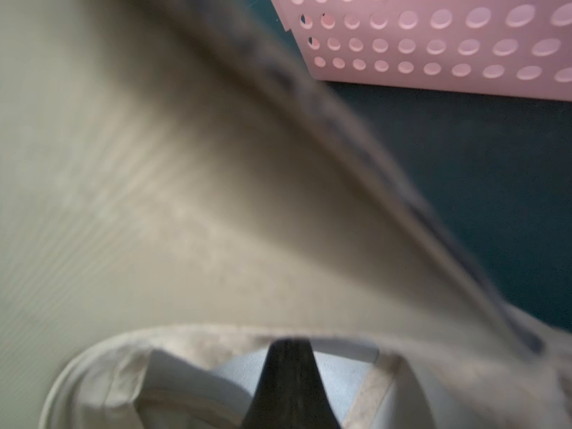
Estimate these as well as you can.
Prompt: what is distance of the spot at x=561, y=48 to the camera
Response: Roughly 11.9 centimetres.

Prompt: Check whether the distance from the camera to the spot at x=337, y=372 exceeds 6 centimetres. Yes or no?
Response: Yes

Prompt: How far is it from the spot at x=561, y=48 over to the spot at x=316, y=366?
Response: ~17.9 centimetres

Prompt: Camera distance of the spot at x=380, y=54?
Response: About 16.1 centimetres.

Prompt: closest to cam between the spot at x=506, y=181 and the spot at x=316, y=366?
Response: The spot at x=316, y=366 is nearer the lens.

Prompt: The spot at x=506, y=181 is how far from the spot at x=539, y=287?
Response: The distance is about 5.4 centimetres.

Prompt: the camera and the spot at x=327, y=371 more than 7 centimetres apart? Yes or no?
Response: Yes

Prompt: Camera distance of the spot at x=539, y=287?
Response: Roughly 12.3 centimetres from the viewpoint.

